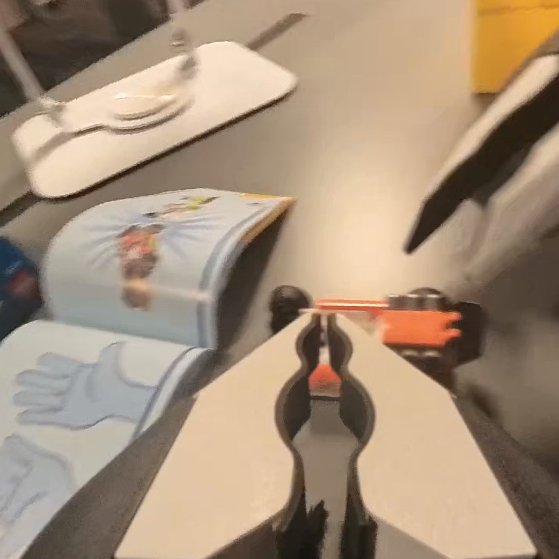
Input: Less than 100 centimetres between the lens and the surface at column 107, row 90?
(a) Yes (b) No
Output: (a) Yes
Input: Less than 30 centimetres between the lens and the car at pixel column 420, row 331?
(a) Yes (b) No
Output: (a) Yes
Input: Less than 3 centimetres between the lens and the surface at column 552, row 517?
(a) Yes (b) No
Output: (b) No
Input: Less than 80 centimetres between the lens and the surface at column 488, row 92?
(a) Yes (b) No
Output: (a) Yes
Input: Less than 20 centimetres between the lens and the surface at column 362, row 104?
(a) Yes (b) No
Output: (b) No
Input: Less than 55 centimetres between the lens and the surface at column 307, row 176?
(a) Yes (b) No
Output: (a) Yes
